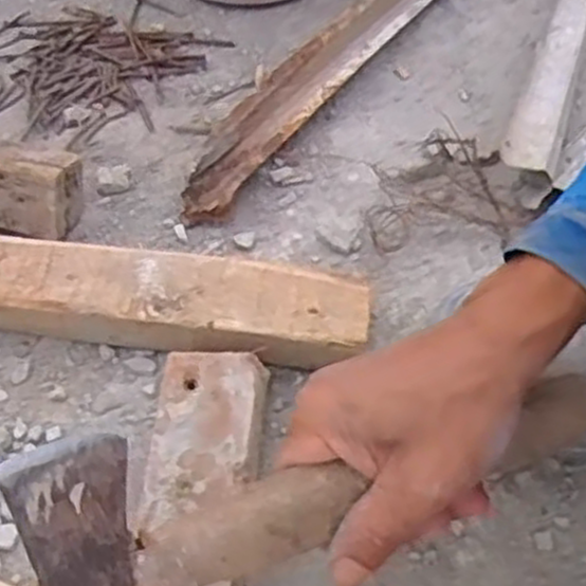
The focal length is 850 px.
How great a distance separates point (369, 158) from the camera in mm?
631

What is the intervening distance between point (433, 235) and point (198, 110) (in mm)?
220

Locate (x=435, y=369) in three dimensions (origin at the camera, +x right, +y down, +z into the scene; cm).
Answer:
(5.7, 3.1, 36.0)

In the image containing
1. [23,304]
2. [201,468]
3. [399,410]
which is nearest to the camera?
[399,410]

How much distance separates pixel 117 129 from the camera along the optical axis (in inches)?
26.00

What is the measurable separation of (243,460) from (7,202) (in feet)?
0.853

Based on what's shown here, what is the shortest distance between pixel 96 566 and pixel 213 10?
1.876 ft

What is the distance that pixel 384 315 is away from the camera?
1.775ft

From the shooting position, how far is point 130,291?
1.664 ft

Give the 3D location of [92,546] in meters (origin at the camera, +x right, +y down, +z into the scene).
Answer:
(-0.077, 0.097, 0.327)

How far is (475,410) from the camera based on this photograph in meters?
0.353

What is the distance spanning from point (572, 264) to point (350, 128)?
0.320 metres

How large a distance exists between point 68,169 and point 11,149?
0.046m

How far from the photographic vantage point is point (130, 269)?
1.693ft

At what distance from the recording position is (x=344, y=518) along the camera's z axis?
0.374m

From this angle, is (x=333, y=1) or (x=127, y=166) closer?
(x=127, y=166)

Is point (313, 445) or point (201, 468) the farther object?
point (201, 468)

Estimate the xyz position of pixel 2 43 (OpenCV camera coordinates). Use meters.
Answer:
(-0.265, -0.228, 0.746)

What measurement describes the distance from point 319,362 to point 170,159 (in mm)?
228

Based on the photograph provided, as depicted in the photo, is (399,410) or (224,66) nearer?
(399,410)

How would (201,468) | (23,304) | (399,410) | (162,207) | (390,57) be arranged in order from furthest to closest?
(390,57) → (162,207) → (23,304) → (201,468) → (399,410)

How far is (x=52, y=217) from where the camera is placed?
56.1 centimetres

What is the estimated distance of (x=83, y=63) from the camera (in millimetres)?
703
